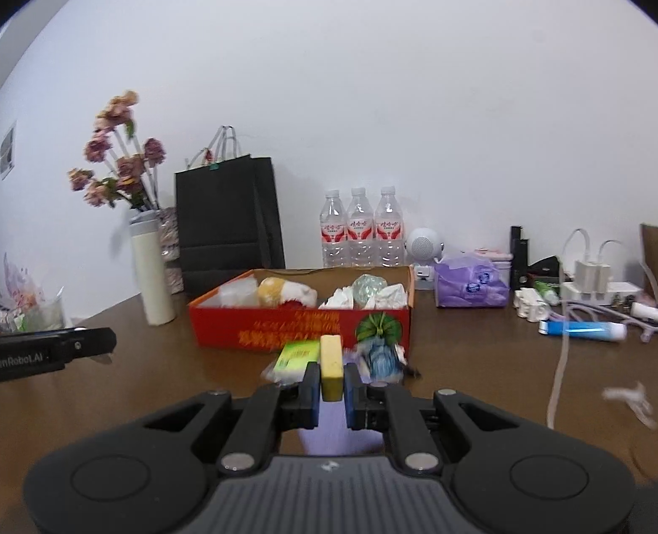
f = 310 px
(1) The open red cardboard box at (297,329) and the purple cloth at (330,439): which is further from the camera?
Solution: the open red cardboard box
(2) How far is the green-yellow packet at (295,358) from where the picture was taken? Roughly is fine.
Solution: ~34 cm
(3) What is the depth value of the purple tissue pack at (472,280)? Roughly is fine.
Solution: ~53 cm
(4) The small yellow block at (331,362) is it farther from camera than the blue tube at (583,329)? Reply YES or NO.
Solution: NO
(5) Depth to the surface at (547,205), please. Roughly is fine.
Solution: ~61 cm
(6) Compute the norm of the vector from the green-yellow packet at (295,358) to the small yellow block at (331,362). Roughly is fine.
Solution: ~23 cm
